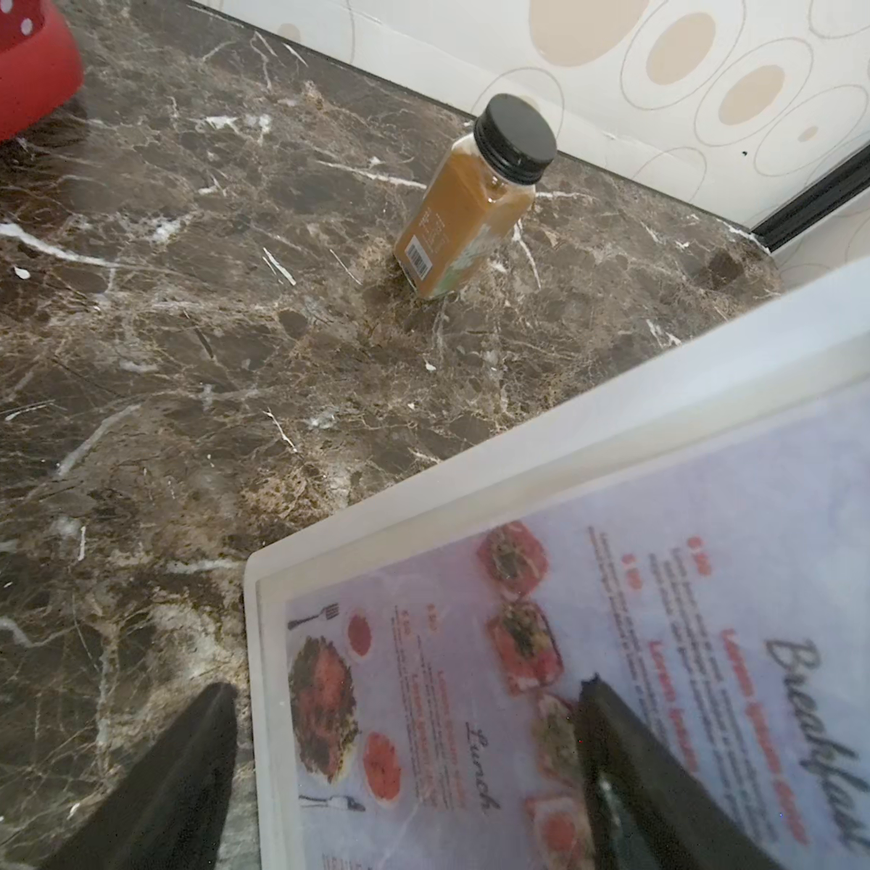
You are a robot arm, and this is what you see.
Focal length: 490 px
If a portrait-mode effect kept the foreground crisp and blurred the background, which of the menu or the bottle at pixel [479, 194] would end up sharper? the menu
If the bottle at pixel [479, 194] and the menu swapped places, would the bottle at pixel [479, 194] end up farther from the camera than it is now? no
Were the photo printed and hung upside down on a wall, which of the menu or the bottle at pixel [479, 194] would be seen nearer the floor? the bottle
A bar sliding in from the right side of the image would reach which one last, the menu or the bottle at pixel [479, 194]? the bottle
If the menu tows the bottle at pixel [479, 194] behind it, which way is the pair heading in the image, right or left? right
